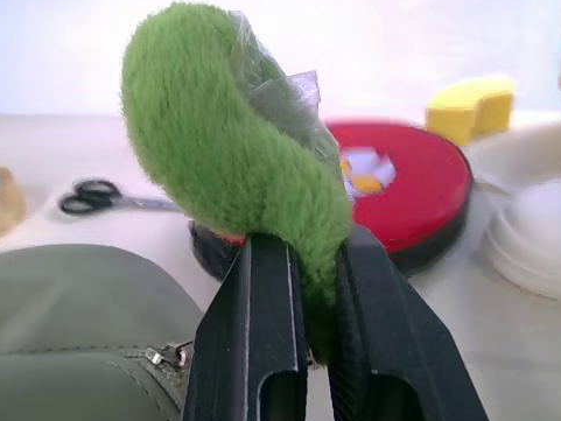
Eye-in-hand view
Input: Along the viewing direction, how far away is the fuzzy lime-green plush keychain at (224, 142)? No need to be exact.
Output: 0.08 m
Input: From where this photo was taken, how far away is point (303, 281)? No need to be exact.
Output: 0.08 m
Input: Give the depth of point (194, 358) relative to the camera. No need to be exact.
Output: 0.06 m
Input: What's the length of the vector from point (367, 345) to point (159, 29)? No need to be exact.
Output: 0.06 m
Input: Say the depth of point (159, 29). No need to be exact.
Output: 0.08 m
